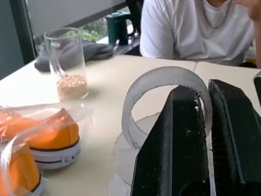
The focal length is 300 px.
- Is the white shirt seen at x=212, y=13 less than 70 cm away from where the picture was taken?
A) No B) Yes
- A
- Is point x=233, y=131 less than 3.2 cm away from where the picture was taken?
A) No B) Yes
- A
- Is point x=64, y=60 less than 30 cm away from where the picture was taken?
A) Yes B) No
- B
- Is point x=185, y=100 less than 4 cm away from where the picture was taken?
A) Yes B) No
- B
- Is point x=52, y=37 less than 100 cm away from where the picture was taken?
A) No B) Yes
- B
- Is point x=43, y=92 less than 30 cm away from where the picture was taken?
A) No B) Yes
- A
